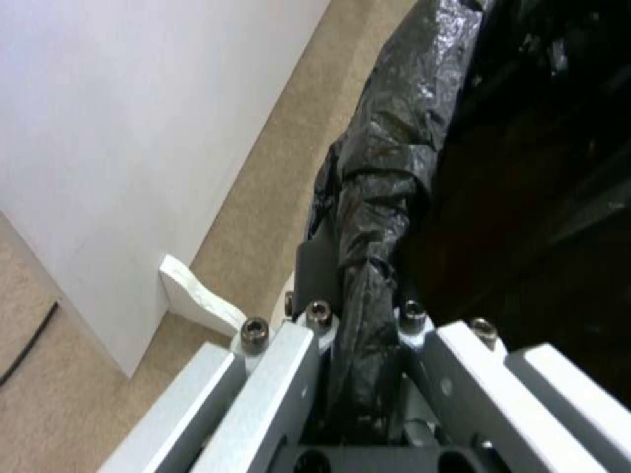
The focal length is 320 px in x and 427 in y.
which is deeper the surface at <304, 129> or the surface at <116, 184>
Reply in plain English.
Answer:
In this photo, of the surface at <304, 129> and the surface at <116, 184>, the more distant one is the surface at <304, 129>.
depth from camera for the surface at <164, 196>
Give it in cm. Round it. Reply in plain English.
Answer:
By my estimate, the surface at <164, 196> is 43 cm from the camera.
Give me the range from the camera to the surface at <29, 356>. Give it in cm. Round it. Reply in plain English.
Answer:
The depth of the surface at <29, 356> is 49 cm.
